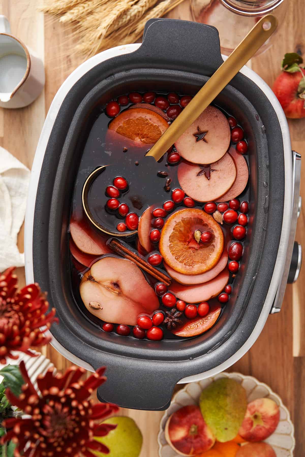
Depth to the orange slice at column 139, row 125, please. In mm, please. approx. 614 mm
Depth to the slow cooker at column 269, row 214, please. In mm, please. approx. 557 mm
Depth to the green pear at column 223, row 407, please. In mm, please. approx. 639 mm
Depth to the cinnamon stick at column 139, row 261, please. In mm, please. approx. 614 mm
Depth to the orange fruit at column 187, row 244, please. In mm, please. approx. 615 mm
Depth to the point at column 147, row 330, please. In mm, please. approx. 609 mm
